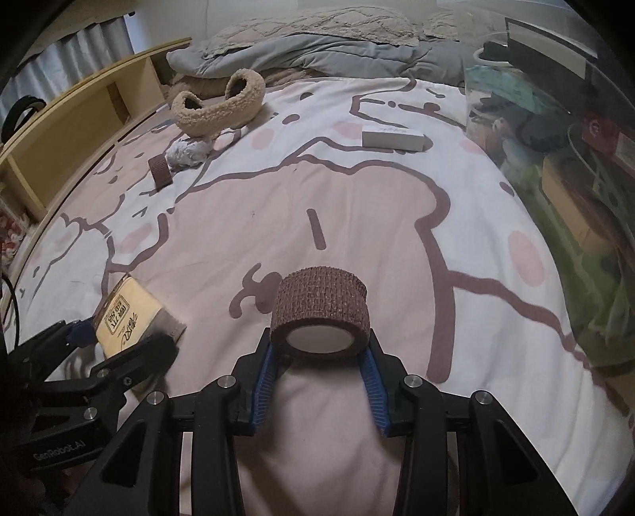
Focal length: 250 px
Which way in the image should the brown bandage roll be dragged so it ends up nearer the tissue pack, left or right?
left
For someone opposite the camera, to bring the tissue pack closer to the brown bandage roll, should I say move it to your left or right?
left
